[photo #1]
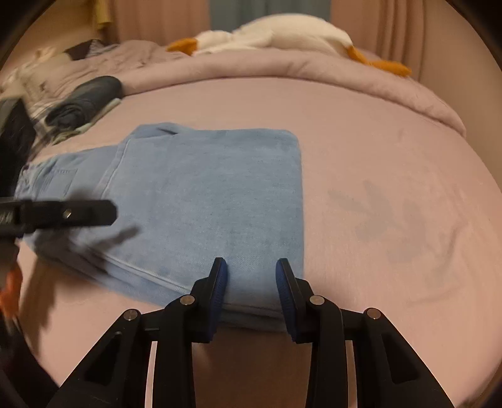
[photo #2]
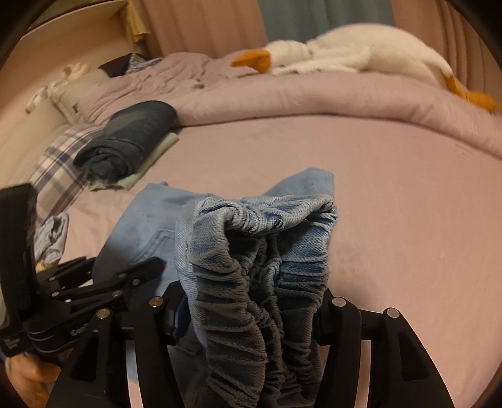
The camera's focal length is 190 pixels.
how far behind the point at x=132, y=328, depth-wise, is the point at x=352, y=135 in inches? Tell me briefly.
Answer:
Depth difference is 7.7 inches.
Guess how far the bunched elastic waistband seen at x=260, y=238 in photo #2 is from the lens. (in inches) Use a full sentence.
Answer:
The bunched elastic waistband seen at x=260, y=238 in photo #2 sits about 3.7 inches away.
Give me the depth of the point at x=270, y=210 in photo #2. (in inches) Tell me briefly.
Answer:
The depth is 3.5 inches.
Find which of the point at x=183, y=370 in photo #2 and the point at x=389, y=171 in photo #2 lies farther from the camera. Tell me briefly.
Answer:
That's the point at x=389, y=171 in photo #2.
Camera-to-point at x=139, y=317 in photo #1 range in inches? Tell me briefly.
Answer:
Roughly 2.5 inches.
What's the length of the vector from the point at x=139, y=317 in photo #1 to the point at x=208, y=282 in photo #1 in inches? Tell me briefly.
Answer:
1.6 inches
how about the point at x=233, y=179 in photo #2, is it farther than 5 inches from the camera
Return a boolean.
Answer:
True
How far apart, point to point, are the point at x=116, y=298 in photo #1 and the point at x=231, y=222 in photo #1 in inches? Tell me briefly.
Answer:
Somewhere around 4.3 inches.
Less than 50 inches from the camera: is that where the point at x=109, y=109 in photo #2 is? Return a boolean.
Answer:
True
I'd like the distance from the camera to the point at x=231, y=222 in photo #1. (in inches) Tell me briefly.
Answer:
5.4 inches.
